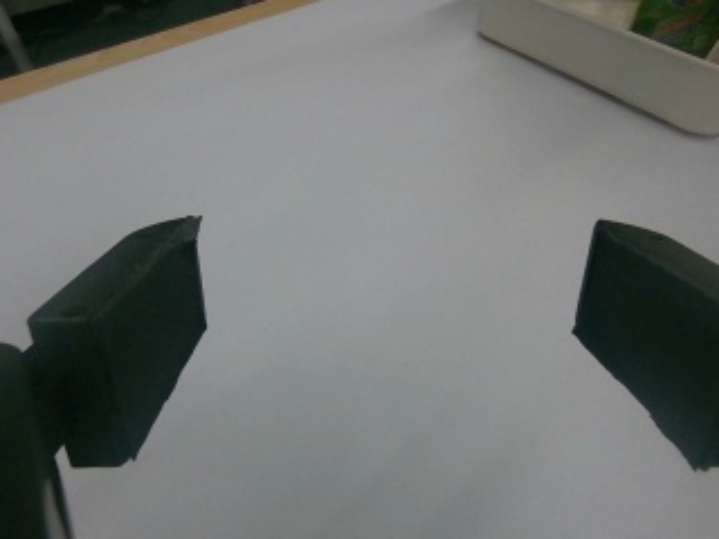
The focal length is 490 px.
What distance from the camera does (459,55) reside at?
1.313 feet

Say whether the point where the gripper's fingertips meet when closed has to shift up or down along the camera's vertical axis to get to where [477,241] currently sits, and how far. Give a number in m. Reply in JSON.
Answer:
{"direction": "up", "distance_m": 0.022}

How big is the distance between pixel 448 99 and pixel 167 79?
209 mm

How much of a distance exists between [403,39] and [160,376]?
0.405 meters

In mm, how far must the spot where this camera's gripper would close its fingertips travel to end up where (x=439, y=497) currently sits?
102

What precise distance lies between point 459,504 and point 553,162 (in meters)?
0.223

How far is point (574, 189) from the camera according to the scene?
295 millimetres

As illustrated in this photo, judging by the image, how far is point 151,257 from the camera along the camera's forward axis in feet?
0.269

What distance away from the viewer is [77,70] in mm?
394

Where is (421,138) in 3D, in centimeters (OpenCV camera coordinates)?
(4.1, -8.8, 32.4)

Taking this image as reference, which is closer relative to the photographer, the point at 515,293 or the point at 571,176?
the point at 515,293

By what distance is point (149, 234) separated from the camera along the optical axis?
0.091 metres

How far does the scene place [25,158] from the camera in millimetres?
295

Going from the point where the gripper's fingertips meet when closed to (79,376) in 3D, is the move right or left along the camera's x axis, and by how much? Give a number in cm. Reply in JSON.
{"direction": "left", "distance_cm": 5.0}

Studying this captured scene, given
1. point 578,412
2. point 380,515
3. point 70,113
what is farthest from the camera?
point 70,113

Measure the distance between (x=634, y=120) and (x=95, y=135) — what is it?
370mm

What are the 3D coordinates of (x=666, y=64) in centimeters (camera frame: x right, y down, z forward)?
(19.9, -13.4, 31.4)

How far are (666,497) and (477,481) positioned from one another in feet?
0.231

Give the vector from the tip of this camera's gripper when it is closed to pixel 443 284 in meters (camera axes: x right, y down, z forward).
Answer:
(0.032, 0.001, 0.130)

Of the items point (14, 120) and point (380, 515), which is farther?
point (14, 120)

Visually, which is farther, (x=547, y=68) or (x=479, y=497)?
(x=547, y=68)

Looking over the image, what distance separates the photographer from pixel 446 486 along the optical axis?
180mm

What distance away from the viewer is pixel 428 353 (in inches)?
8.54

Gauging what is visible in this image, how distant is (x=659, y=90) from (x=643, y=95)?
0.011 metres

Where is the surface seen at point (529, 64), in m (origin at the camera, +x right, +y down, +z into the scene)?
(0.137, -0.167, 0.393)

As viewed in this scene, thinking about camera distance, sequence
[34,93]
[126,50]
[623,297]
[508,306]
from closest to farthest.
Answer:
[623,297], [508,306], [34,93], [126,50]

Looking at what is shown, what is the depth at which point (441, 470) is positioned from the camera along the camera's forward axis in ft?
0.602
